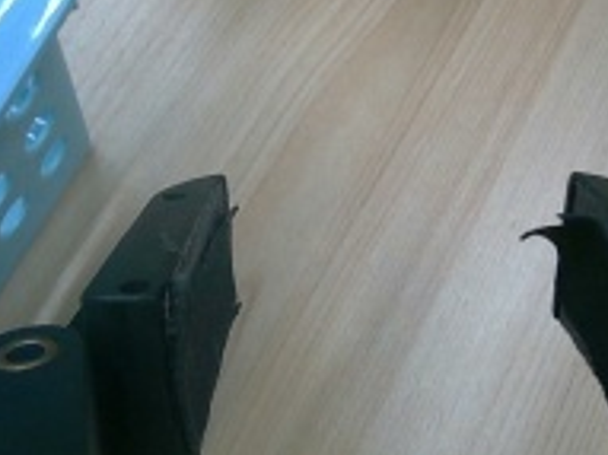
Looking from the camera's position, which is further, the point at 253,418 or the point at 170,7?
the point at 170,7

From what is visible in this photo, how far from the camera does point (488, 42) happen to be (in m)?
0.198

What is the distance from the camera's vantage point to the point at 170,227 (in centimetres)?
9.5

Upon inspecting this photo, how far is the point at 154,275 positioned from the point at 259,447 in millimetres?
92

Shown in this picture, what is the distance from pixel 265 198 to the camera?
0.583 ft

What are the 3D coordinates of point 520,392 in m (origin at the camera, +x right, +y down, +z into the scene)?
(0.056, 0.042, 0.173)

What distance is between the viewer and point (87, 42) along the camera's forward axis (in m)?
0.183

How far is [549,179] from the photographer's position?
0.189 metres

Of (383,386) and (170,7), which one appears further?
(170,7)

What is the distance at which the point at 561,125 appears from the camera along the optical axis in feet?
0.638

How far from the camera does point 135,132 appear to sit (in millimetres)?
178

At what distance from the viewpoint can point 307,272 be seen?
0.571 feet

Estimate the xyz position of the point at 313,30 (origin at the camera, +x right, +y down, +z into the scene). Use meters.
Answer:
(0.003, -0.054, 0.192)

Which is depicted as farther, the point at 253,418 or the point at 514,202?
the point at 514,202

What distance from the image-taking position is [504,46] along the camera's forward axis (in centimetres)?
19.9

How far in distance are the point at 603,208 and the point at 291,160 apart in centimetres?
9.9

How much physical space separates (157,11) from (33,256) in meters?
0.072

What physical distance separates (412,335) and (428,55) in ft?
0.261

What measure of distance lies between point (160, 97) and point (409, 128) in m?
0.066

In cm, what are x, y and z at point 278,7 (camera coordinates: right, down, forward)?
(-0.7, -6.1, 19.3)
